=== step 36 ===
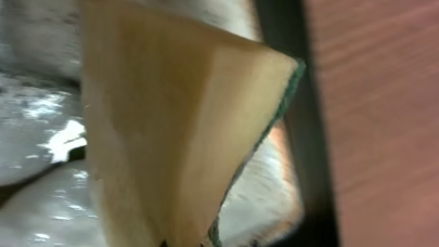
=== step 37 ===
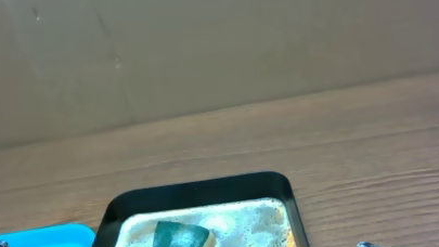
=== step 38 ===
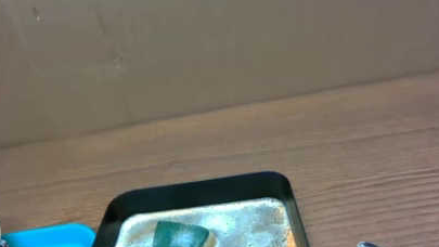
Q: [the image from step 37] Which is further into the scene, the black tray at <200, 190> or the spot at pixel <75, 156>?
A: the spot at pixel <75, 156>
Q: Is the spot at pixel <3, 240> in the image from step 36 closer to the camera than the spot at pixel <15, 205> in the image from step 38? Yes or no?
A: yes
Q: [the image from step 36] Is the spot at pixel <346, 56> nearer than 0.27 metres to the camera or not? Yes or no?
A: yes
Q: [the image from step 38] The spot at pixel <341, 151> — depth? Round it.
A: 0.45 metres
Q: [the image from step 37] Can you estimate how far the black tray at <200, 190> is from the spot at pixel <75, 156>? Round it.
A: 0.30 metres
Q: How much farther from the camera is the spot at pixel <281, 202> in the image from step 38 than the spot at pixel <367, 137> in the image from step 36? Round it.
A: 0.15 metres
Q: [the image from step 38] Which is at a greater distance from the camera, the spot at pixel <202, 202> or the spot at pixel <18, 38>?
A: the spot at pixel <18, 38>
